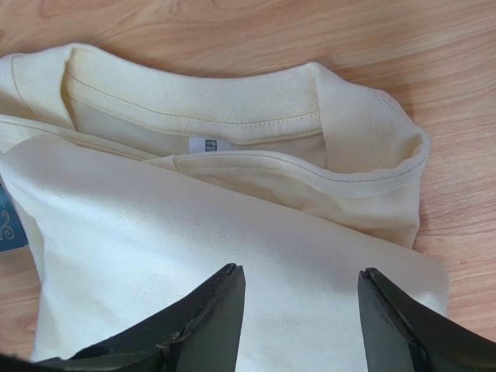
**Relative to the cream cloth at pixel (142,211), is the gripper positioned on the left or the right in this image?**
Right

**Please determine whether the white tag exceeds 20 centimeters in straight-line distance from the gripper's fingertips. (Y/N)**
N

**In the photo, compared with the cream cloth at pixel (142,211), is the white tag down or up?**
Up

